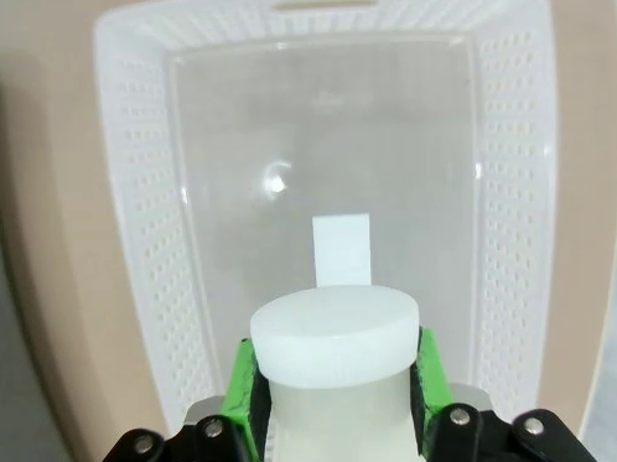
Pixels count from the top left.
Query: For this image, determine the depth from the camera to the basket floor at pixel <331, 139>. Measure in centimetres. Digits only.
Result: 26.9
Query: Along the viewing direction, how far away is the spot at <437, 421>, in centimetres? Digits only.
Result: 10.5
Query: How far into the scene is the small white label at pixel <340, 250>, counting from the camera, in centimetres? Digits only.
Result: 28.3
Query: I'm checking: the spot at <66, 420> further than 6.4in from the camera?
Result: yep
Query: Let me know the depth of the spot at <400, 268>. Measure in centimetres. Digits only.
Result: 28.9
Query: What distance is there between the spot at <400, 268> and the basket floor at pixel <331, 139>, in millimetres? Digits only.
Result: 94
